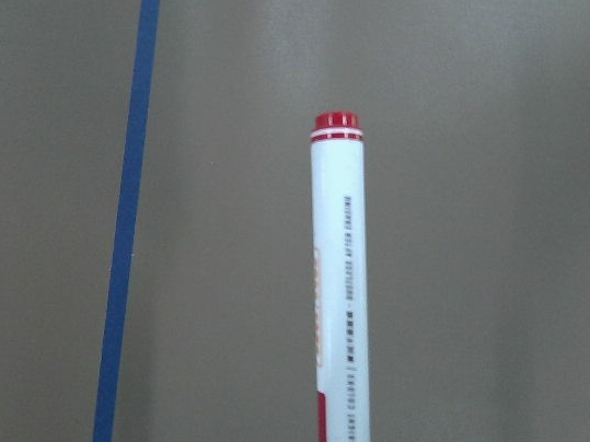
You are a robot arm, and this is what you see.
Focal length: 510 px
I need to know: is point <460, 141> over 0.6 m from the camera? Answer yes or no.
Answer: no
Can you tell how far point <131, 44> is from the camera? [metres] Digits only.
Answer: 0.283
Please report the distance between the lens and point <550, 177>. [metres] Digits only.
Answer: 0.304
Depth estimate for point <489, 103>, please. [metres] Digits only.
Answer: 0.301
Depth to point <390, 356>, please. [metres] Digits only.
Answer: 0.295
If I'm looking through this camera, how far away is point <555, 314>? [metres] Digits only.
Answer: 0.304
